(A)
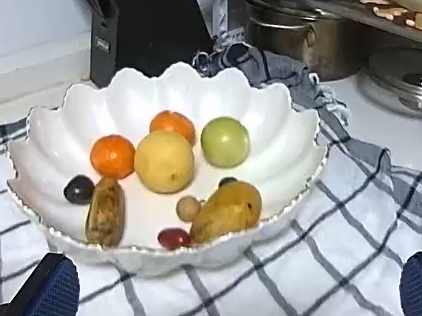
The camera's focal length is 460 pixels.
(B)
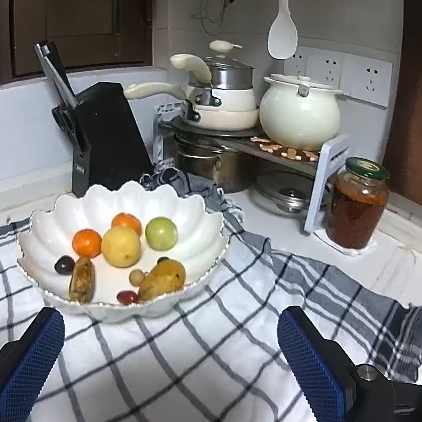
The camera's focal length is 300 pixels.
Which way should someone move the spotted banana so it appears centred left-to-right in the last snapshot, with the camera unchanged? right
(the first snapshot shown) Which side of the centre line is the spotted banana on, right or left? left
